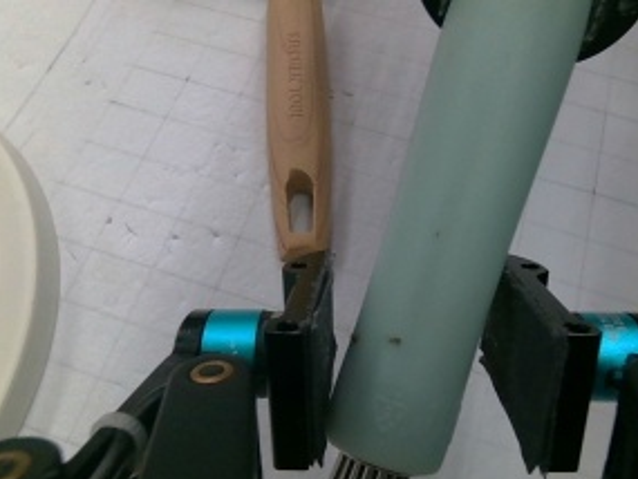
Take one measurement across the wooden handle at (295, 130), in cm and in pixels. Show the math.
Real size ≈ 2.0 cm
Opposite edges: (269, 131), (328, 129)
Size in pixels = √((328 − 269)² + (131 − 129)²) = 59 px
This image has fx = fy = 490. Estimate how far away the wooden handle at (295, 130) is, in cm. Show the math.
Distance from the camera = focal length × real size / size in pixels = 490 × 2.0 / 59 = 16.6 cm
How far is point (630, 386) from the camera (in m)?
0.07
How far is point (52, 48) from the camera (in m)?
0.20
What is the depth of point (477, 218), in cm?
7.4
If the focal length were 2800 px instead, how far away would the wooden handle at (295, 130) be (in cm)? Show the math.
Distance from the camera = focal length × real size / size in pixels = 2800 × 2.0 / 59 = 94.9 cm
